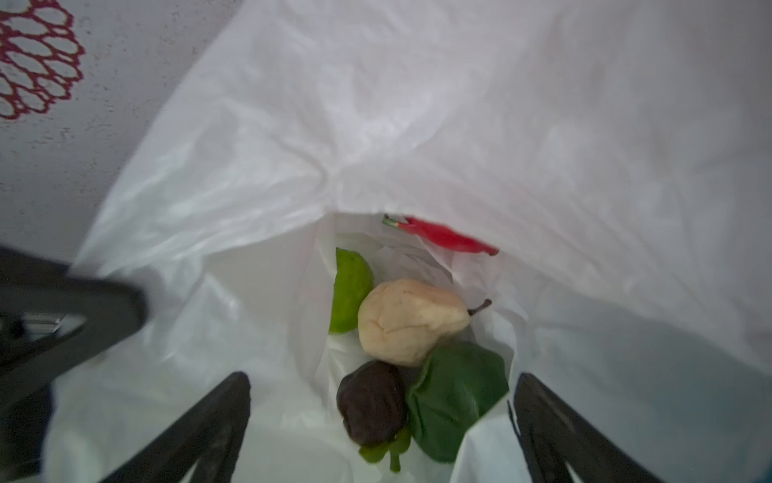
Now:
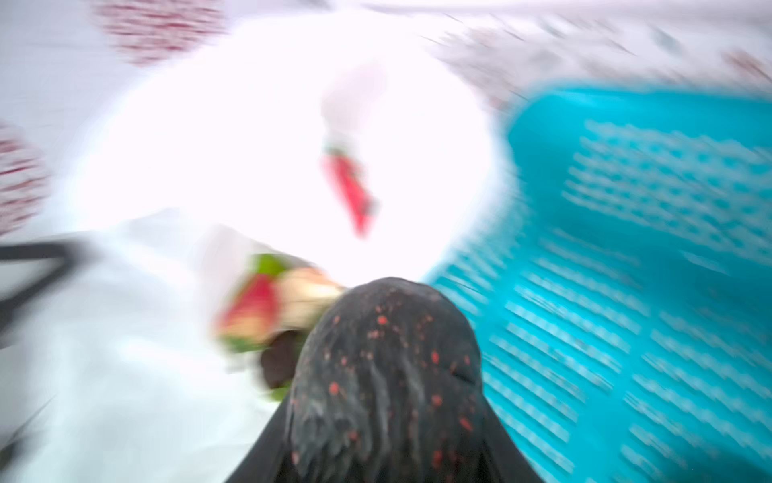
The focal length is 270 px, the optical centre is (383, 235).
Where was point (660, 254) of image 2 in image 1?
out of view
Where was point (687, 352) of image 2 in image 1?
out of view
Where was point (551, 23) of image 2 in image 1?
out of view
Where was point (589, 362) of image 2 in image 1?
out of view
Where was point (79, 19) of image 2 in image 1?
out of view
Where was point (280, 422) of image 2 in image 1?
moved
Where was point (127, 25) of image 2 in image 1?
out of view
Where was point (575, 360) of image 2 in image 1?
out of view
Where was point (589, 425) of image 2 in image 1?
out of view
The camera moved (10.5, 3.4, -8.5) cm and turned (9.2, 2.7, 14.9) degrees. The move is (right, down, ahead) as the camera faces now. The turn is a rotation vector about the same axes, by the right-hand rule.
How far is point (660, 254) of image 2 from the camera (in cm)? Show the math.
Same point in image 1: out of view, so can't triangulate
Estimated depth ≈ 20.7 cm
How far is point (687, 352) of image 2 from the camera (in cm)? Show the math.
Same point in image 1: out of view, so can't triangulate
Estimated depth ≈ 18.5 cm
